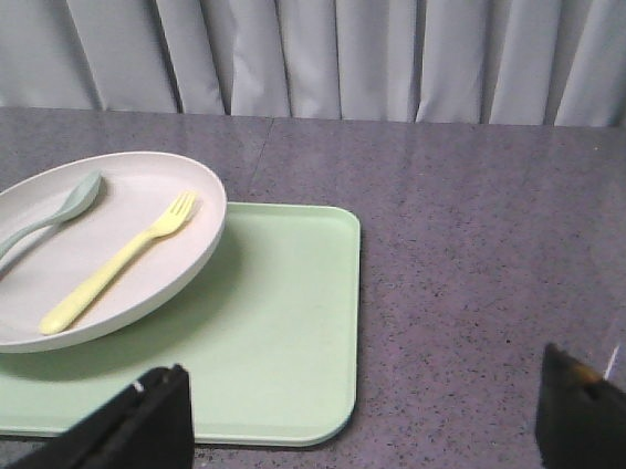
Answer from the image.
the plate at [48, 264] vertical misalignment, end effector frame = down 4.0 inches
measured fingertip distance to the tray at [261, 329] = 11.9 inches
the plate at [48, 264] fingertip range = 17.0 inches
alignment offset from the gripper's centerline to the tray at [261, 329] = left 2.8 inches; down 5.0 inches
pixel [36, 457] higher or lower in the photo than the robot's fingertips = lower
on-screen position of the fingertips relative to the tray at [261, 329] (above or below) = below
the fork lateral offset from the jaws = left 6.5 inches
